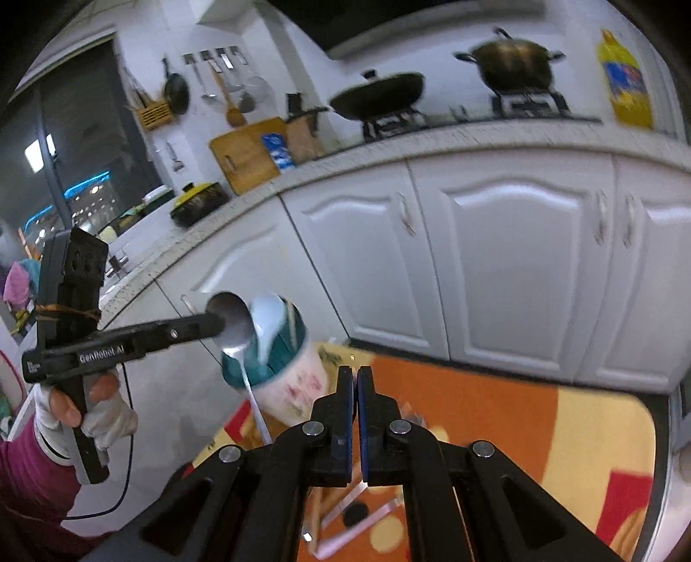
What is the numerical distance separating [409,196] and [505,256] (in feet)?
0.834

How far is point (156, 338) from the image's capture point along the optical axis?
5.62 inches

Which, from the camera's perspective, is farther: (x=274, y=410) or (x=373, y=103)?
(x=373, y=103)

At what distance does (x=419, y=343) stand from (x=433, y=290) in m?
0.258

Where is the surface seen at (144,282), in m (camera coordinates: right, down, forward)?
(-0.478, -0.057, 0.492)

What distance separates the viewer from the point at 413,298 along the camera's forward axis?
30.31 inches

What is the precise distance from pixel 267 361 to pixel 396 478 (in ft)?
0.915

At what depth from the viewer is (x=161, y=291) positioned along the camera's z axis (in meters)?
0.545

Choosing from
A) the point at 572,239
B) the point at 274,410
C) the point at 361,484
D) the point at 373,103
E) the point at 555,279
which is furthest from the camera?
the point at 373,103

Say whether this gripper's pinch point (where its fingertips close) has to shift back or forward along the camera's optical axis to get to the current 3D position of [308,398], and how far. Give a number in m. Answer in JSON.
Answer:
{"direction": "forward", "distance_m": 0.166}

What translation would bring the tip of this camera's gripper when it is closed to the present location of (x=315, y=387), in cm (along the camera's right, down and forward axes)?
(-3.9, 5.9, 17.3)

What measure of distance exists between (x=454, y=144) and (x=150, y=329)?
52.1 centimetres

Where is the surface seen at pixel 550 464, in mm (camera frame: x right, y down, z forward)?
(202, 157, 171)

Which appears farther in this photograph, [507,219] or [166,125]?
[166,125]

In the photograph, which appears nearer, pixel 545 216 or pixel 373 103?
pixel 545 216

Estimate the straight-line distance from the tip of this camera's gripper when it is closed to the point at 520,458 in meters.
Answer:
0.218

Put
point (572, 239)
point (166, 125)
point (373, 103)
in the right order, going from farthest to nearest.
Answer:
1. point (166, 125)
2. point (373, 103)
3. point (572, 239)

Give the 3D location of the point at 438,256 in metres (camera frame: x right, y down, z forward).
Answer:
(0.224, -0.125, 0.622)

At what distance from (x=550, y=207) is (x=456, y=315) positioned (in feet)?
1.361

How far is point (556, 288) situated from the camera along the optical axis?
0.467 meters

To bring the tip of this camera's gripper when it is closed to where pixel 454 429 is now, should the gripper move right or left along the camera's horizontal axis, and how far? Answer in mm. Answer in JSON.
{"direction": "right", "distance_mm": 117}

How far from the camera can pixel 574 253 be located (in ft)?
1.289

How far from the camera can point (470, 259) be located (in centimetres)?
57.2

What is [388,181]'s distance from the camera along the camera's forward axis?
55.8 centimetres

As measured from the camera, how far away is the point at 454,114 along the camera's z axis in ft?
1.459

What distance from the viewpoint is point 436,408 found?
285 mm

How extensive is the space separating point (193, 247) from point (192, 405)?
1.444 ft
